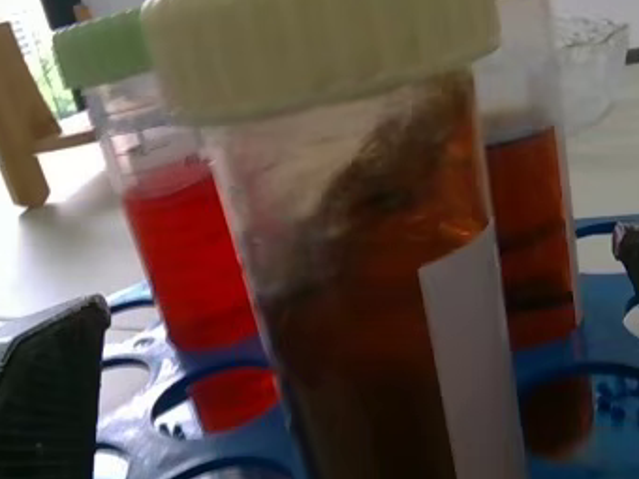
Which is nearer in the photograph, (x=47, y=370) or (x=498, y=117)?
(x=47, y=370)

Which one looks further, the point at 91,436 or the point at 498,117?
the point at 498,117

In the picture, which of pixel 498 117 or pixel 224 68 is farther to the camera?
pixel 498 117

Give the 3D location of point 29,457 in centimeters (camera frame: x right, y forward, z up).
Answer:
(-2.9, 7.2, -2.2)

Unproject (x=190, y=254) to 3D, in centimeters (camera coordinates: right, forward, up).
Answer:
(-2.9, 16.7, -0.3)

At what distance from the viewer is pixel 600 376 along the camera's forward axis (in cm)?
13.4

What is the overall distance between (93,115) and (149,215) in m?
0.025

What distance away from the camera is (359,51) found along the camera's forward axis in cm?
6.9

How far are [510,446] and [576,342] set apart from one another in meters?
0.055

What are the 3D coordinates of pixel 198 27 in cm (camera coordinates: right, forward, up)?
(-1.2, 7.0, 2.0)

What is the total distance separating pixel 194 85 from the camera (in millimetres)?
73

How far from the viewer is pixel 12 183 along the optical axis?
57.1 cm

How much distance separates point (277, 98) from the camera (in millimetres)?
70

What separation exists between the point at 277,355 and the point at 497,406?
2.7cm

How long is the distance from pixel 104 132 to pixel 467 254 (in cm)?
10.7

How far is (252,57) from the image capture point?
0.228 feet

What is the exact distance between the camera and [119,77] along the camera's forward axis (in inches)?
5.88

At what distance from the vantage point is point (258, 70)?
0.070m

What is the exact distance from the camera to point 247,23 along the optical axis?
0.225 feet
